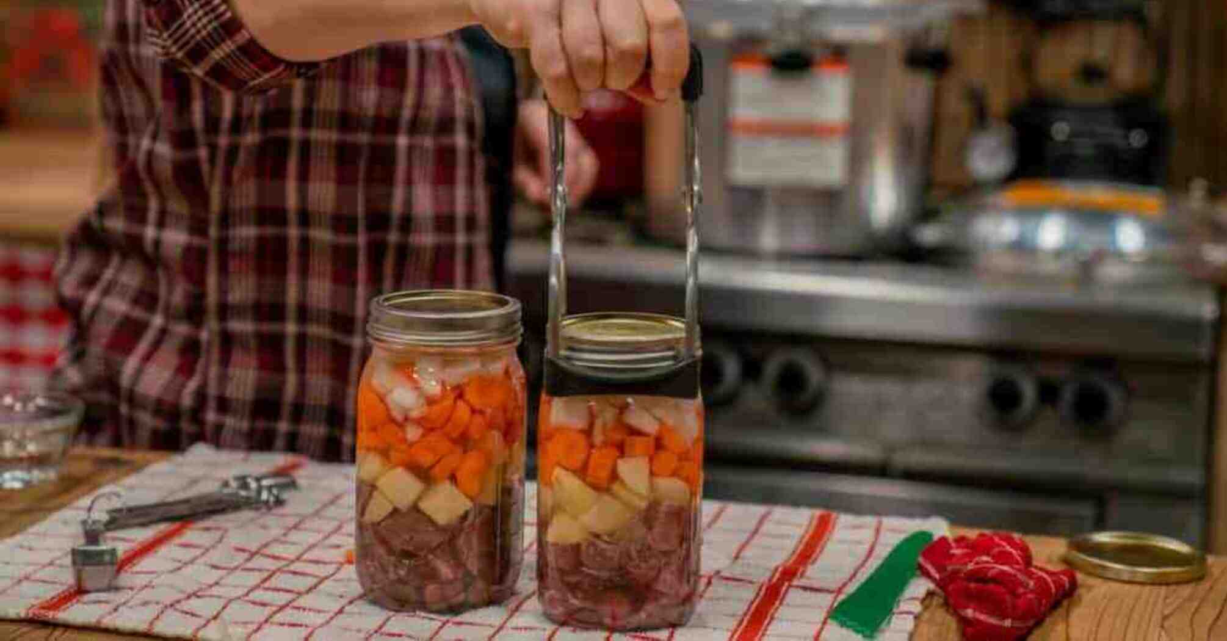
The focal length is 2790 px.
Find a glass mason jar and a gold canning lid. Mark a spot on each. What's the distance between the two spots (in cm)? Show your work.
Glass mason jar: pixel (441, 451), depth ≈ 153.8 cm
Gold canning lid: pixel (1135, 558), depth ≈ 169.0 cm
Difference in the image plane ≈ 41.8 cm
Depth difference = 169.0 - 153.8 = 15.2 cm
Total distance = sqrt(difference in the image plane^2 + depth difference^2) = sqrt(41.8^2 + 15.2^2) = 44.5 cm
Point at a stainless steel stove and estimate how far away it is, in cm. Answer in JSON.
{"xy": [930, 383], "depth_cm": 249.8}
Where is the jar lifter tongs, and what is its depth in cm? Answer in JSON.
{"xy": [557, 265], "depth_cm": 152.0}
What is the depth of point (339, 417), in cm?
211.1
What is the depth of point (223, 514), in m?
1.727
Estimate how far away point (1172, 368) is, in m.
2.451
